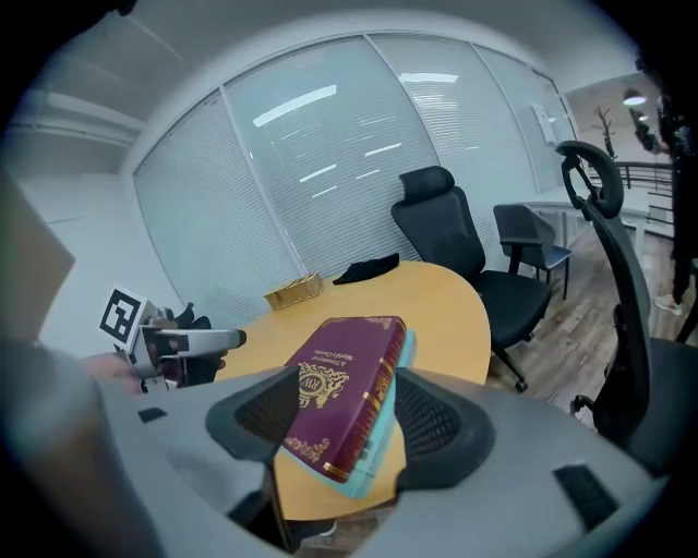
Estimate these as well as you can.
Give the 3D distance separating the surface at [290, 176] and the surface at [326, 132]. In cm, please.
Somewhere around 32.8 centimetres.
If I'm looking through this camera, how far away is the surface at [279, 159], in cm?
Approximately 77.3 centimetres.
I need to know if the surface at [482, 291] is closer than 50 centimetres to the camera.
No.
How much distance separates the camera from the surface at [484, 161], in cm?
Maybe 79.4 centimetres.
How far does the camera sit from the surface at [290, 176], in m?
Roughly 0.812 metres.
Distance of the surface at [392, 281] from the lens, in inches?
22.5 inches from the camera.
